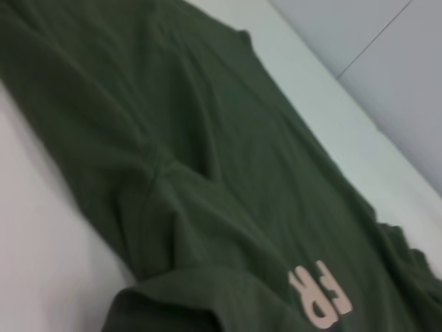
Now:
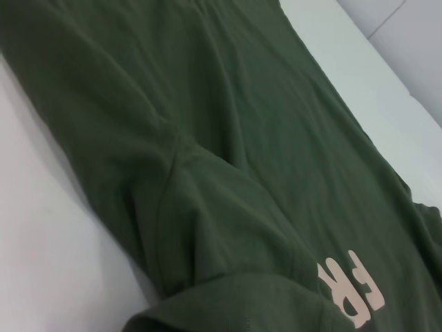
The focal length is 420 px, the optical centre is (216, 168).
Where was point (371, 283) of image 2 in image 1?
[339, 290]
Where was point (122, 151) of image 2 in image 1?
[109, 163]
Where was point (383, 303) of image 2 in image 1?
[351, 309]
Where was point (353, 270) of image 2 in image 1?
[322, 277]
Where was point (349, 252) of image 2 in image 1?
[318, 261]
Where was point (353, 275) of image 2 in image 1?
[321, 282]
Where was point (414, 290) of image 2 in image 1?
[380, 299]
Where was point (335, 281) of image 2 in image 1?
[305, 286]
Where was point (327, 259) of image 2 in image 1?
[297, 267]
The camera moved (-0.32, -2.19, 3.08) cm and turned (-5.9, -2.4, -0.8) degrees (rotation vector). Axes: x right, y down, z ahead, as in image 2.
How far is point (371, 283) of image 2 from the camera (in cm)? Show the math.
Match in image 1: (339, 290)
Lens distortion: small
Corrected for the turn = (339, 290) rotated by (5.9, 2.4, 0.8) degrees = (354, 247)
Disparity in y = 247 − 283 = -36 px
Pixels from centre = 247 − 168 = 79 px
Depth = (focal length × move down − pixels from centre × move ahead) / disparity = (420 × (-2.19) − 79 × 3.08) / (-36) = (-919.8 − 243.32) / (-36) = -1163.12 / (-36) = 32.3 cm
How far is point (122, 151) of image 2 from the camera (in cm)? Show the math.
Match in image 1: (109, 163)
Lens distortion: small
Corrected for the turn = (109, 163) rotated by (5.9, 2.4, 0.8) degrees = (127, 118)
Disparity in y = 118 − 151 = -33 px
Pixels from centre = 118 − 168 = -50 px
Depth = (focal length × move down − pixels from centre × move ahead) / disparity = (420 × (-2.19) − (-50) × 3.08) / (-33) = (-919.8 − (-154)) / (-33) = -765.8 / (-33) = 23.2 cm
